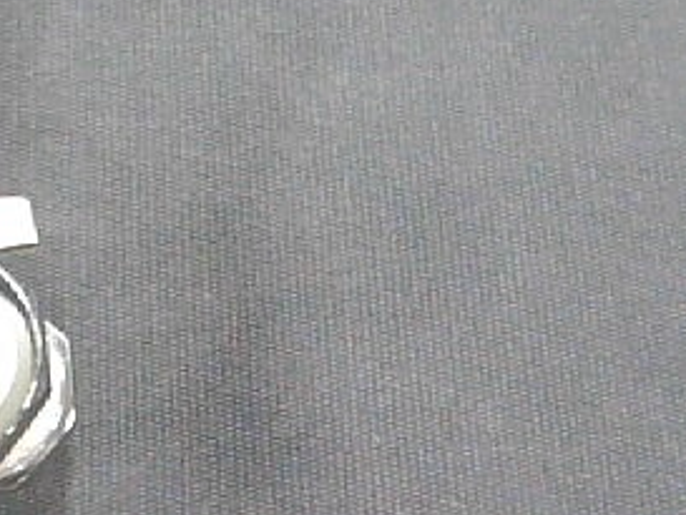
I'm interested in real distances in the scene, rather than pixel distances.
Operator: How far are the spot at pixel (365, 74) and the spot at pixel (6, 395) from each other? No need to be exact.
Robot: It comes to 6 inches.
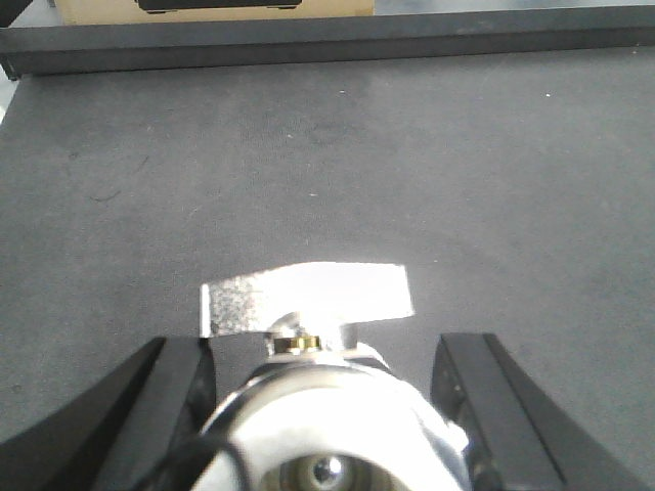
Operator: How far are the spot at pixel (369, 185) and the spot at pixel (624, 91) from each other? No need to be exact.
Robot: It comes to 19 inches.
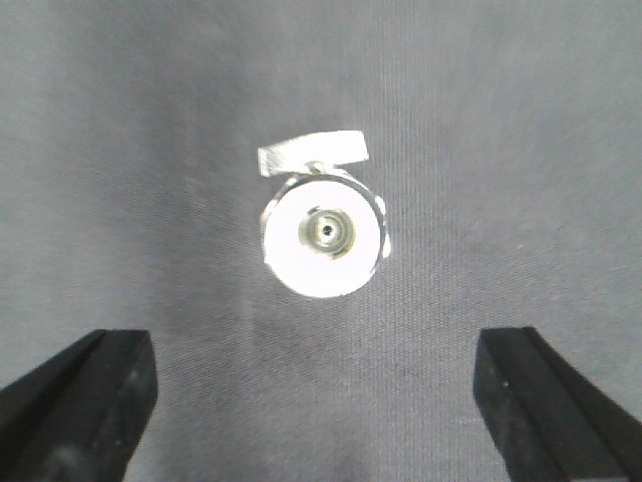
Operator: How far are the spot at pixel (125, 99) and the spot at pixel (613, 259) from each other? No need to be exact.
Robot: It comes to 11 inches.
